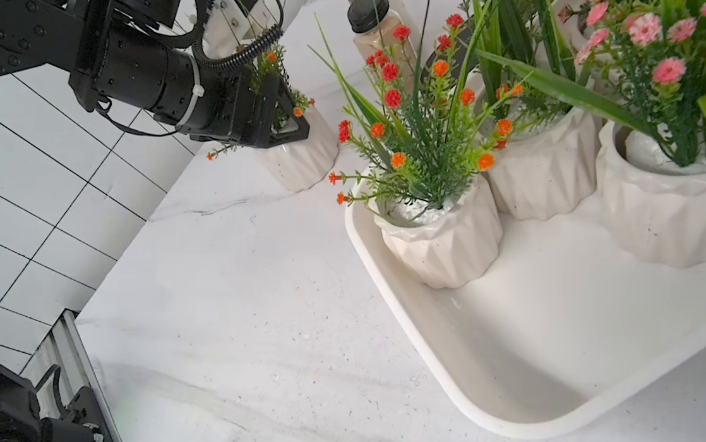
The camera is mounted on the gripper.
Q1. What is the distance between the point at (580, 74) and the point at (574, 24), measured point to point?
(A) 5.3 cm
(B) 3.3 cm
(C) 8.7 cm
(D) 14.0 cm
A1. C

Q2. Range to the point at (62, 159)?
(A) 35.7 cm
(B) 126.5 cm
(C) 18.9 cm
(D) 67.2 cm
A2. D

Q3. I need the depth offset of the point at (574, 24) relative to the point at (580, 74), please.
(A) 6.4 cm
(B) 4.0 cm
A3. A

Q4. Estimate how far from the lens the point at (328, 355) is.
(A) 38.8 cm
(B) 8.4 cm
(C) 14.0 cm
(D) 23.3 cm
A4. A

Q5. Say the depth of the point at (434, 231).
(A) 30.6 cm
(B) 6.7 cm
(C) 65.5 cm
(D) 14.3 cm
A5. A

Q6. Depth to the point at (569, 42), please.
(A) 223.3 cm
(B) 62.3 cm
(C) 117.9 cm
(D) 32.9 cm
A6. D

